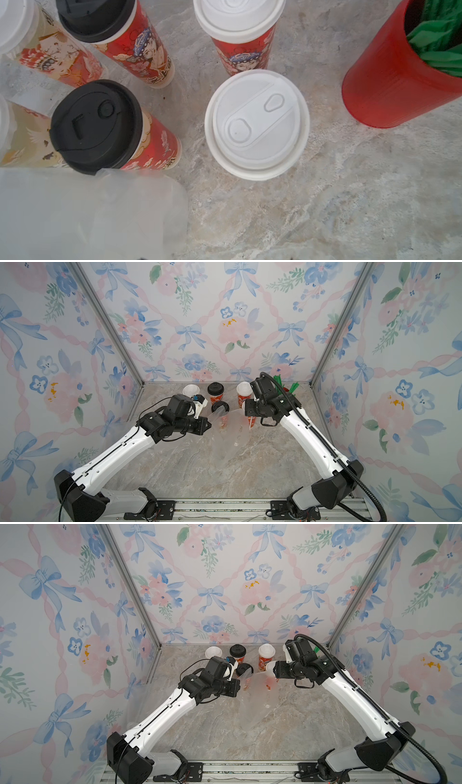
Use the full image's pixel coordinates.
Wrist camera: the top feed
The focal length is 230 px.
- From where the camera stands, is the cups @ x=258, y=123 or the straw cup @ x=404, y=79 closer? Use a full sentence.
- Measured from the camera, the closer of the cups @ x=258, y=123 and the straw cup @ x=404, y=79 is the cups.
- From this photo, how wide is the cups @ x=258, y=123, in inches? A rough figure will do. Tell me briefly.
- Width-wise, the cups @ x=258, y=123 comes in at 4 inches.
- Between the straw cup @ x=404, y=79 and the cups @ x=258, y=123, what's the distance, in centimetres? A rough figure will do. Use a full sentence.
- The 3D distance between the straw cup @ x=404, y=79 and the cups @ x=258, y=123 comes to 16 centimetres.
